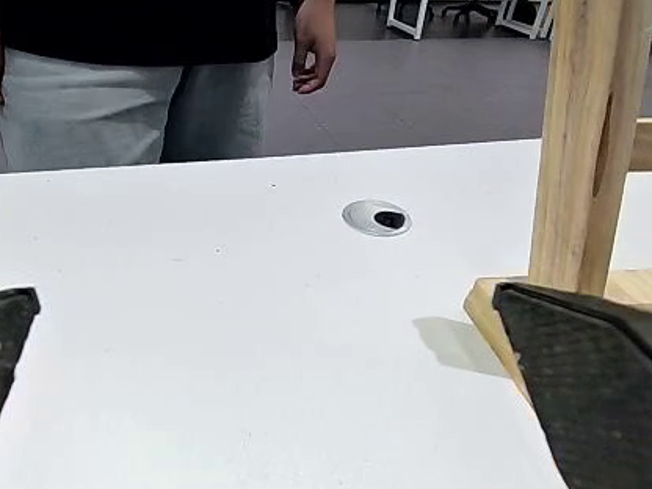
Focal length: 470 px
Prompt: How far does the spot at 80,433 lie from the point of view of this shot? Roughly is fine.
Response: 228 mm

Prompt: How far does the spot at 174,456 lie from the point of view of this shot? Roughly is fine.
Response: 222 mm

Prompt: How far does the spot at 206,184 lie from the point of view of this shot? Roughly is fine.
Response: 478 mm

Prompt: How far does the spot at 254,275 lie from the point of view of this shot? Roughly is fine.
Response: 359 mm

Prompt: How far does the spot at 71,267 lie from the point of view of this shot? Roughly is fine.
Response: 346 mm

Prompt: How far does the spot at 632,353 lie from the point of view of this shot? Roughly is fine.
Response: 63 mm

